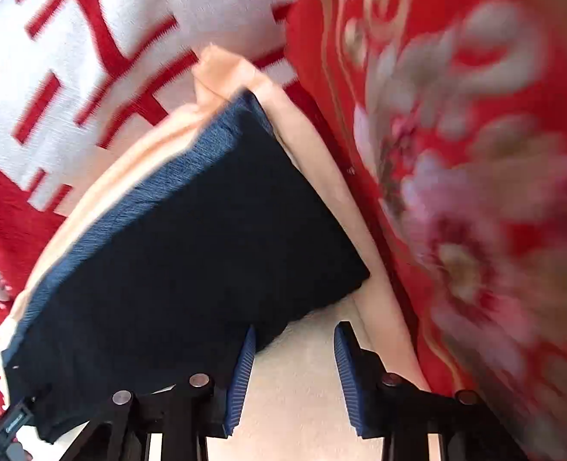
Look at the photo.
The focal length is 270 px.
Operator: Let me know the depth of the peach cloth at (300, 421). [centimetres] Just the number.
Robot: 11.6
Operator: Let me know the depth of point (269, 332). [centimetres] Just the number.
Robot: 13.0
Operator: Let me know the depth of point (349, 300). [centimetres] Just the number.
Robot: 12.7
